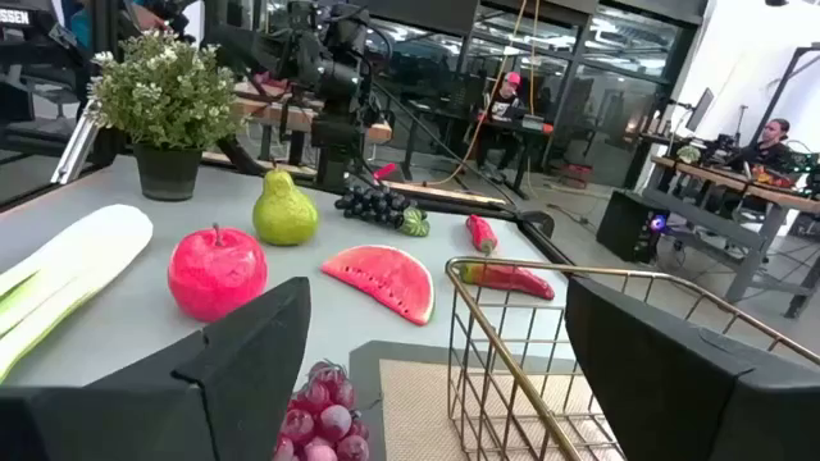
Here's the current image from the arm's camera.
1. Would the NumPy slice img[:, img.shape[1] // 2:] include the green pear?
no
2. To pan the camera from the red chilli pepper located at x=491, y=275 toward the red apple, which way should it not turn, right or left?
right
3. If a lamp at the camera lit two equally pale objects, which would get more light, the red apple or the green pear?
the red apple
4. If this image were rotated 180 degrees, which side of the red apple would the gripper be on, right or left?
left
5. Which direction, left or right, would the green pear need to go to end up on the other side of the red chilli pepper located at x=491, y=275 as seen by the camera?
right
